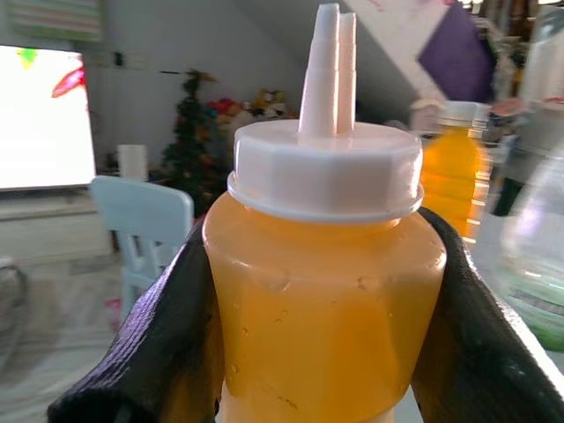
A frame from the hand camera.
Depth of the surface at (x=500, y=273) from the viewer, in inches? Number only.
10.7
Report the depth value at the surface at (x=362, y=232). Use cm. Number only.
6.2
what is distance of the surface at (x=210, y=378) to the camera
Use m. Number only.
0.063
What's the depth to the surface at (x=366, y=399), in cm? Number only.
6.6
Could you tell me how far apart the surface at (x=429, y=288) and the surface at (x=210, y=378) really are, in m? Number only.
0.041
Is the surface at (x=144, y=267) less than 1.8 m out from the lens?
Yes.
